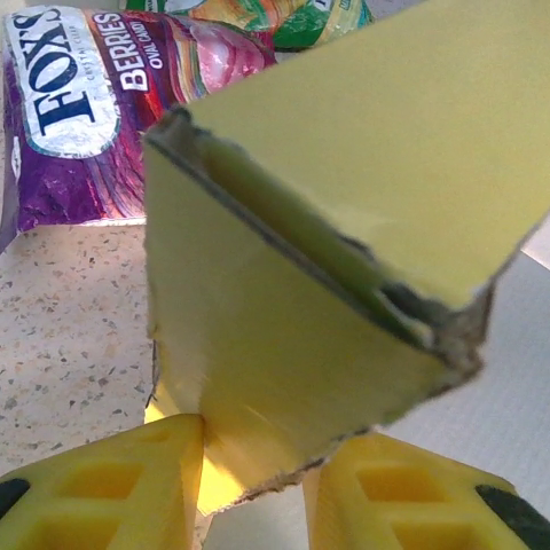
Query: What forward advance puts the fingertips level with the purple packet seen at [93, 77] (cm)? Leave out the unit.
Result: 11.4
Query: What forward distance along the tool axis separates the fingertips from the green packet seen at [299, 23] (cm)? Leave out the unit.
Result: 23.6
Query: sideways and vertical correction to aim the gripper at the purple packet seen at [93, 77] (cm)?
Result: left by 6.1, then up by 6.3
Query: As the gripper's camera sees it, which way, up or down, to aim at the green packet seen at [299, 23]?
Result: up
